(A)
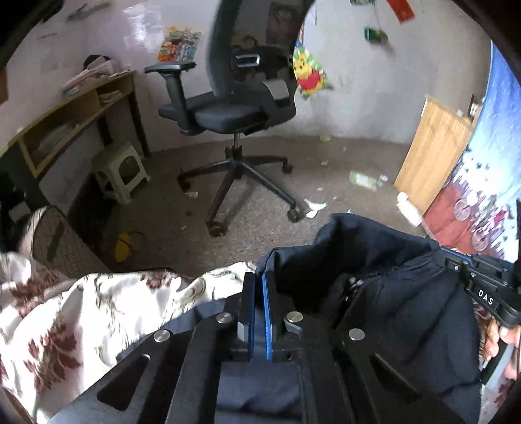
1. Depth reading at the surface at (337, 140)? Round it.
~1.5 meters
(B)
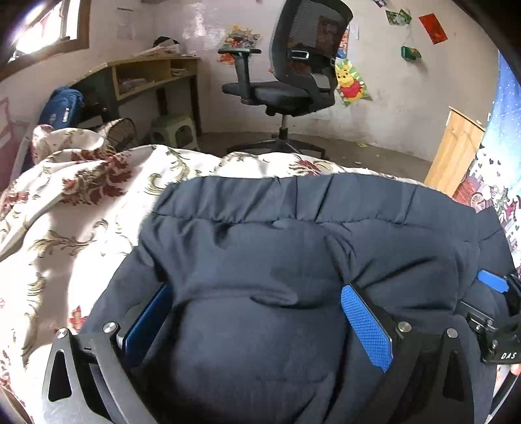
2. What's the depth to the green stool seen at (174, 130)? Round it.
~1.1 meters
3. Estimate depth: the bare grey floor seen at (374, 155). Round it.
~1.5 meters
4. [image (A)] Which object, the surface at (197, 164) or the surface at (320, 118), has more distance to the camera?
the surface at (320, 118)
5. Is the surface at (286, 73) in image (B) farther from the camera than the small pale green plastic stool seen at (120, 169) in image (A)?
no
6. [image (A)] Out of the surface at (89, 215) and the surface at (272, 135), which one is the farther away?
the surface at (272, 135)
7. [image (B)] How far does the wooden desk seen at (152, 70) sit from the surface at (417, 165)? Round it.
~2.2 meters
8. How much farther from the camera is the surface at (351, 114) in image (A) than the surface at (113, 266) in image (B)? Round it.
1.2 meters
